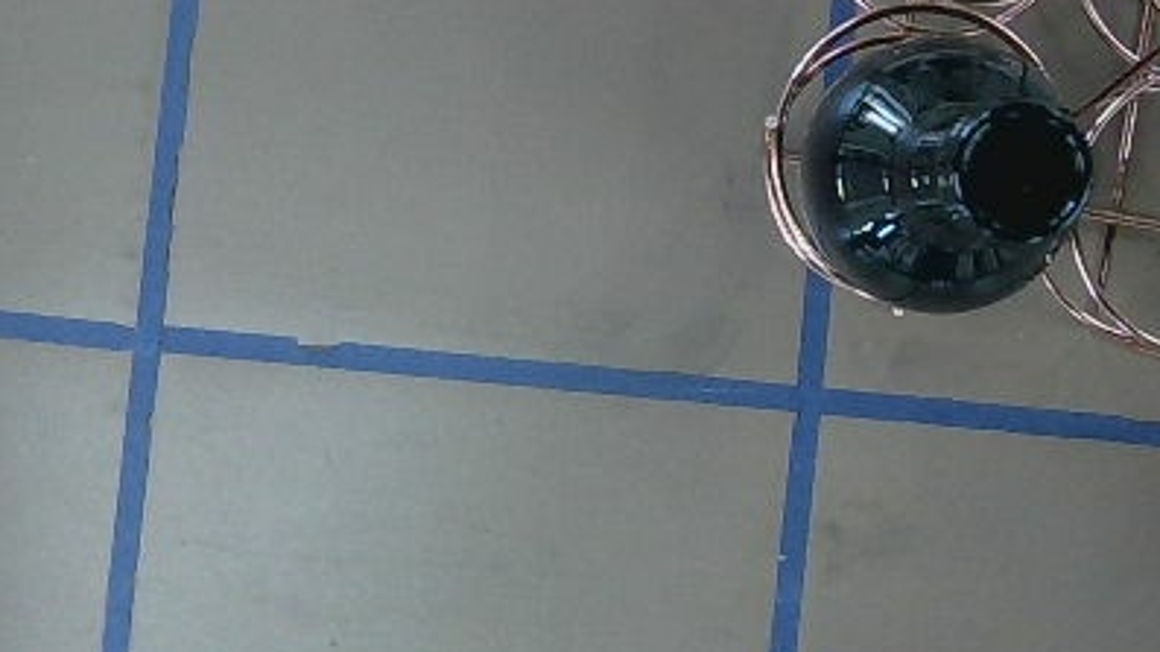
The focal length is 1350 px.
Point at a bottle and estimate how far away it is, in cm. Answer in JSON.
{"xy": [948, 165], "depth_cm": 24.8}
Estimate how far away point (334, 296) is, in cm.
49.9
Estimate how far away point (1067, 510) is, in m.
0.497
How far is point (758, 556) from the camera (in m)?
0.497
